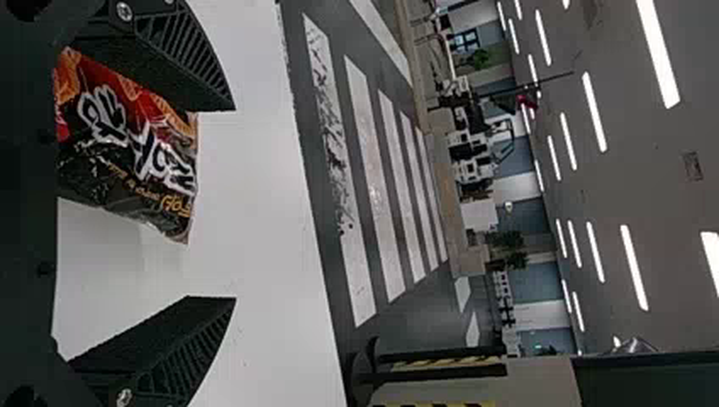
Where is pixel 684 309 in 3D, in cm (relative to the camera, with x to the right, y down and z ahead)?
(351.3, 118.6, 402.4)

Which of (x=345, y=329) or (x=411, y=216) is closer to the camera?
(x=345, y=329)

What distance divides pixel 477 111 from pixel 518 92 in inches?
140.71

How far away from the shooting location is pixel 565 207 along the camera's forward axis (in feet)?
32.21

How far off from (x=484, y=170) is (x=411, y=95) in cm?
405.5

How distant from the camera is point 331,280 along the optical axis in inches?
88.18

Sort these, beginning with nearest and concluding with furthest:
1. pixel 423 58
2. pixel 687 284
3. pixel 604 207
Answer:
pixel 687 284
pixel 604 207
pixel 423 58

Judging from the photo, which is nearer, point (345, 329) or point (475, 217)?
point (345, 329)

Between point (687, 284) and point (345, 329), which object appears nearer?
point (345, 329)

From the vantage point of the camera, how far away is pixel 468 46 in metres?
13.51

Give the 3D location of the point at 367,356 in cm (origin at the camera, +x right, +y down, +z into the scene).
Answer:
(1.2, 100.7, 238.5)

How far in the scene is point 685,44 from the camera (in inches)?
117.45

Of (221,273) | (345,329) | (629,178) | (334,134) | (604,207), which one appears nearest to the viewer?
(221,273)

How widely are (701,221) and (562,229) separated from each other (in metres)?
8.13

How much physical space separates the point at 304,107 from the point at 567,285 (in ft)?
40.78

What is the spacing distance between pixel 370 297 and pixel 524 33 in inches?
385.89

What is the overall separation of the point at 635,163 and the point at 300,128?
172.82 inches

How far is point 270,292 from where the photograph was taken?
0.47 meters

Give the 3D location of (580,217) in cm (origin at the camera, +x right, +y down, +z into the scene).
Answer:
(486.2, 36.1, 826.3)

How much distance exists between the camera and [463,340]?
619.3 cm

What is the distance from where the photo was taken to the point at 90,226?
0.29 m

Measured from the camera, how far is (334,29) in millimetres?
3224

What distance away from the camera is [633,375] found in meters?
1.22
